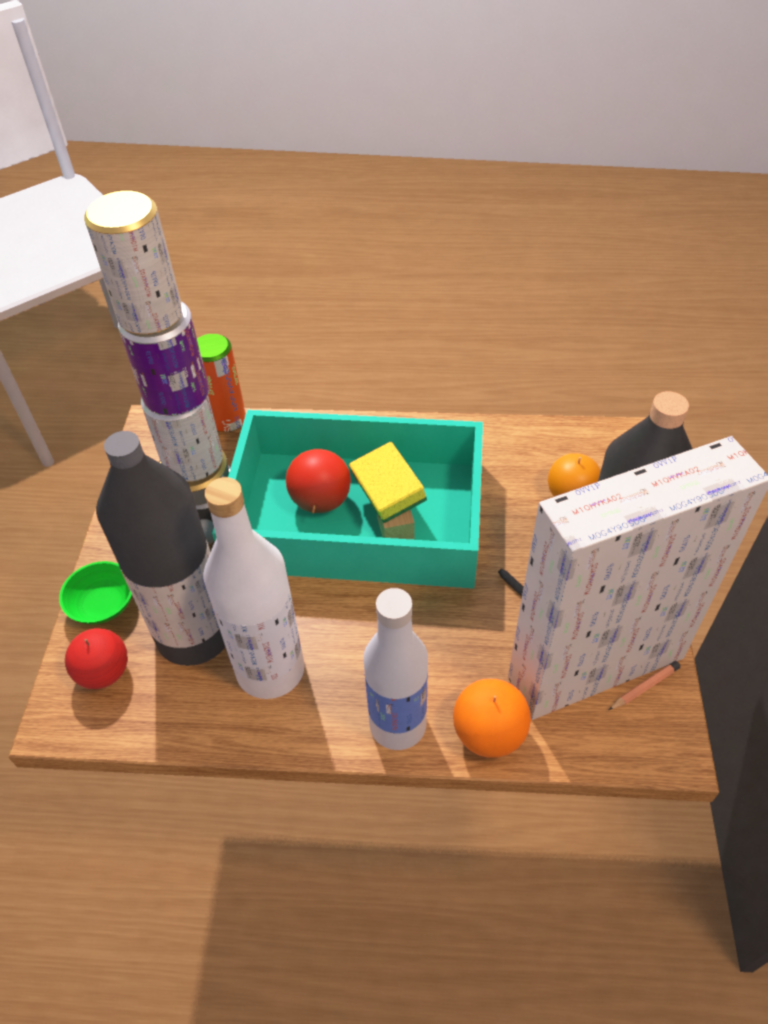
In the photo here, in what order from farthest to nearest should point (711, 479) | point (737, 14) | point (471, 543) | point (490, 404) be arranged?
point (737, 14) > point (490, 404) > point (471, 543) > point (711, 479)

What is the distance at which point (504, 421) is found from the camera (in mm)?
1175

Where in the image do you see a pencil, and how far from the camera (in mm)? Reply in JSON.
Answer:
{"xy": [646, 684], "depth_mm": 912}

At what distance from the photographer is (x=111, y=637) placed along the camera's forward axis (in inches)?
36.10

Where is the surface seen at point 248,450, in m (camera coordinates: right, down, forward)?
(-0.170, -0.077, 1.077)

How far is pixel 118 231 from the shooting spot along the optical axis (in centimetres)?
76.5

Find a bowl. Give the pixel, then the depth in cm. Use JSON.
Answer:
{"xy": [95, 593], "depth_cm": 101.0}

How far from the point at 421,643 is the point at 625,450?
258mm

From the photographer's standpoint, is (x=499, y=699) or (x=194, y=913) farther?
(x=194, y=913)

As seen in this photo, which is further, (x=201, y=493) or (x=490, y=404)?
(x=490, y=404)

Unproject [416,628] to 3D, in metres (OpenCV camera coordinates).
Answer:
(0.037, 0.132, 0.973)

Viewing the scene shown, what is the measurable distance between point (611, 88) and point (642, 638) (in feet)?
8.03

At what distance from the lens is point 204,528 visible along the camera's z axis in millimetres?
1033

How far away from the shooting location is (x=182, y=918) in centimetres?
146.6

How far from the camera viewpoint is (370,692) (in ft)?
2.66

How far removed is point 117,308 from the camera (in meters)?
0.84

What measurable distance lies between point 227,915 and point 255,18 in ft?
8.51

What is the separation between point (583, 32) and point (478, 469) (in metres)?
2.20

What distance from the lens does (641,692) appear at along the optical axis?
909 millimetres
